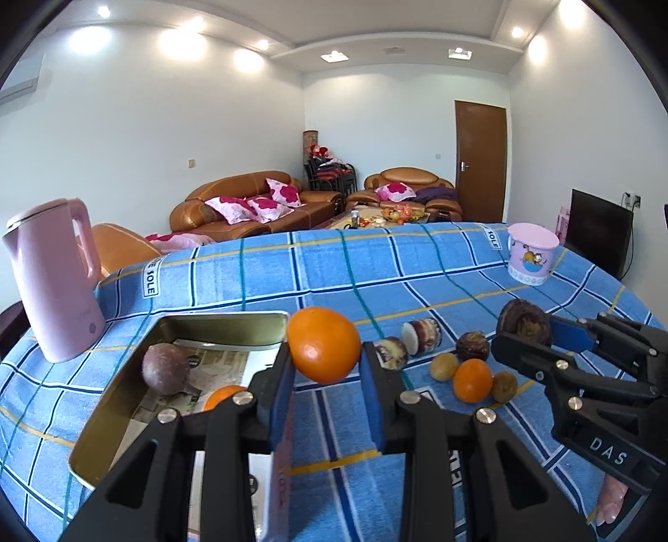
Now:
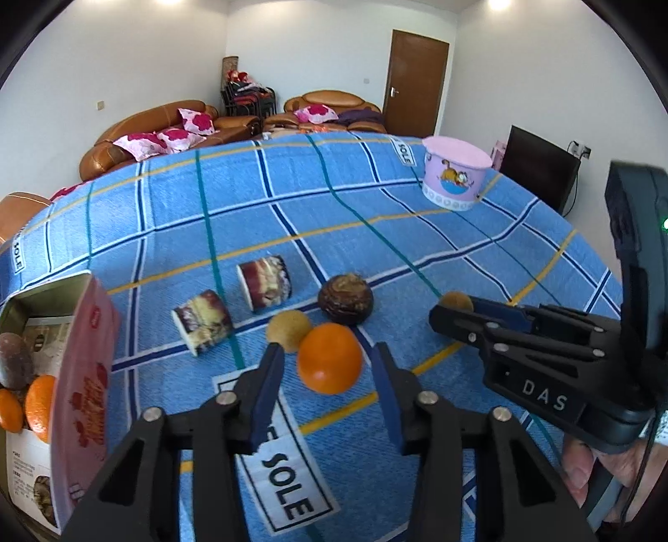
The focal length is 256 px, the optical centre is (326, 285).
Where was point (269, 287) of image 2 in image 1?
[430, 338]
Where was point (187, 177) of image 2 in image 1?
[336, 253]
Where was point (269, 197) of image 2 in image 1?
[401, 276]
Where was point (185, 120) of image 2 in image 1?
[272, 190]
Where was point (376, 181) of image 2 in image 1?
[475, 265]
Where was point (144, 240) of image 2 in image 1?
[301, 298]
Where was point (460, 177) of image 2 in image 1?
[537, 258]
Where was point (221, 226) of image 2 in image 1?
[369, 295]
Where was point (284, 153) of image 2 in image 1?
[408, 241]
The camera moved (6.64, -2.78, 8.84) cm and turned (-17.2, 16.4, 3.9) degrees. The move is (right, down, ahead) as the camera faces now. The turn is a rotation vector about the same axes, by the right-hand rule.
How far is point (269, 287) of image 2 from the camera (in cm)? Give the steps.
Same point in image 1: (430, 338)
Lens distortion: too large to triangulate
Depth ≈ 15.9 cm
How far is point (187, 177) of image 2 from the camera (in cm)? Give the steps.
Same point in image 1: (336, 253)
Lens distortion: too large to triangulate
Depth ≈ 24.9 cm
